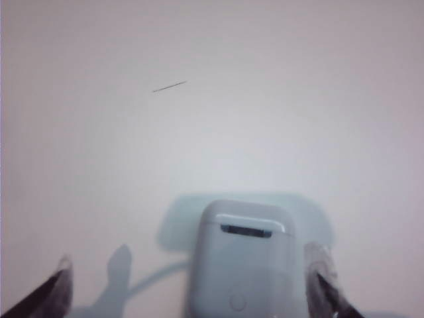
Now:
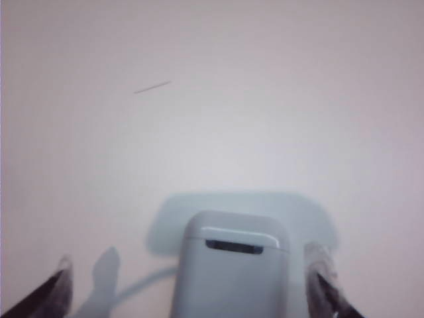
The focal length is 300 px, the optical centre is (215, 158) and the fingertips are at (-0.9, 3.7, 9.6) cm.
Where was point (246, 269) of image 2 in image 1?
[256, 252]
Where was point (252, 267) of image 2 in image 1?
[262, 249]
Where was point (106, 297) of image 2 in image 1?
[119, 291]
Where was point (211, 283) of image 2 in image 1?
[225, 264]
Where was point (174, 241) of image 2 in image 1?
[185, 237]
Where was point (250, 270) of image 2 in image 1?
[260, 252]
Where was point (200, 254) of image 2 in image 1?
[216, 238]
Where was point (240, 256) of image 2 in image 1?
[251, 240]
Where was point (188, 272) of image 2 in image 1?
[204, 255]
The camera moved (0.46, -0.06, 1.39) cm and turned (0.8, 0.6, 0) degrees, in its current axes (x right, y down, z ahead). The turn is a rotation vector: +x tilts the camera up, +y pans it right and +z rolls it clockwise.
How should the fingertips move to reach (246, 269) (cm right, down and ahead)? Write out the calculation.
In image 1: (256, 252)
Lens distortion: small
Corrected for the turn = (256, 252) rotated by (-0.8, -0.6, 0) degrees = (253, 256)
Disparity in y = 256 - 269 = -13 px
Pixels from centre = 256 - 158 = 98 px
Depth = (focal length * move down - pixels from centre * move ahead) / disparity = (300 * (-0.06) - 98 * 1.39) / (-13) = (-18 - 136.22) / (-13) = -154.22 / (-13) = 11.9 cm
Right of the camera = (x - centre x) * depth / focal length = (246 - 215) * 11.9 / 300 = 1.2 cm
Down from the camera = (y - centre y) * depth / focal length = (269 - 158) * 11.9 / 300 = 4.4 cm
From the fingertips = (right, down, depth) - fingertips = (1.2, 4.4, 11.9) - (-0.9, 3.7, 9.6) = (2.1, 0.7, 2.3) cm
Between the fingers? no
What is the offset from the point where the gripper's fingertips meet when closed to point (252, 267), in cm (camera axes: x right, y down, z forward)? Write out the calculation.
In image 1: (262, 249)
Lens distortion: small
Corrected for the turn = (262, 249) rotated by (-0.8, -0.6, 0) degrees = (259, 253)
Disparity in y = 253 - 267 = -14 px
Pixels from centre = 253 - 158 = 95 px
Depth = (focal length * move down - pixels from centre * move ahead) / disparity = (300 * (-0.06) - 95 * 1.39) / (-14) = (-18 - 132.05) / (-14) = -150.05 / (-14) = 10.7 cm
Right of the camera = (x - centre x) * depth / focal length = (252 - 215) * 10.7 / 300 = 1.3 cm
Down from the camera = (y - centre y) * depth / focal length = (267 - 158) * 10.7 / 300 = 3.9 cm
From the fingertips = (right, down, depth) - fingertips = (1.3, 3.9, 10.7) - (-0.9, 3.7, 9.6) = (2.2, 0.2, 1.1) cm
Between the fingers? maybe
